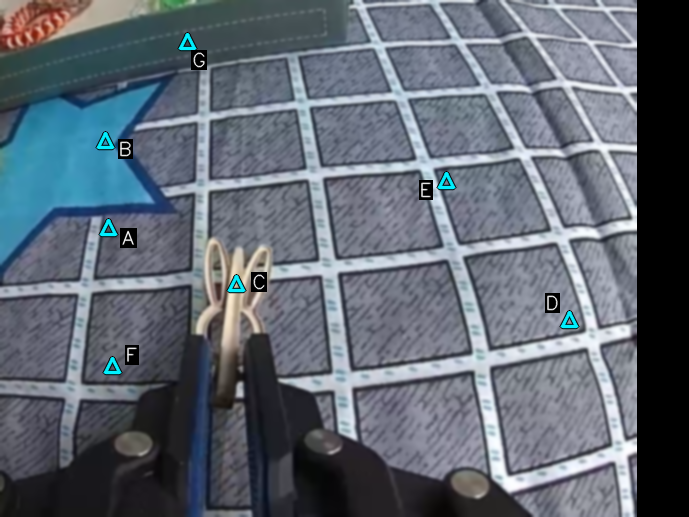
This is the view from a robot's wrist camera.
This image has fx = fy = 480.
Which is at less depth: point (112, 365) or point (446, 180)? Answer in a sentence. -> Point (112, 365) is in front.
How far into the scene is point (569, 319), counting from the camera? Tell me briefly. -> About 147 mm from the camera.
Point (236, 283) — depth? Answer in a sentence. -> Point (236, 283) sits about 135 mm away.
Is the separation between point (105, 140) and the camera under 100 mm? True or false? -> false
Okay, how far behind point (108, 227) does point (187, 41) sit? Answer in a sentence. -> Point (187, 41) is farther by 33 mm.
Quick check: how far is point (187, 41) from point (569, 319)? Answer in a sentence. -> I'd say 198 mm.
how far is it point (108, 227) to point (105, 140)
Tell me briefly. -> Around 50 mm.
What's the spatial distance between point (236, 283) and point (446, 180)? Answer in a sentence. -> It comes to 92 mm.
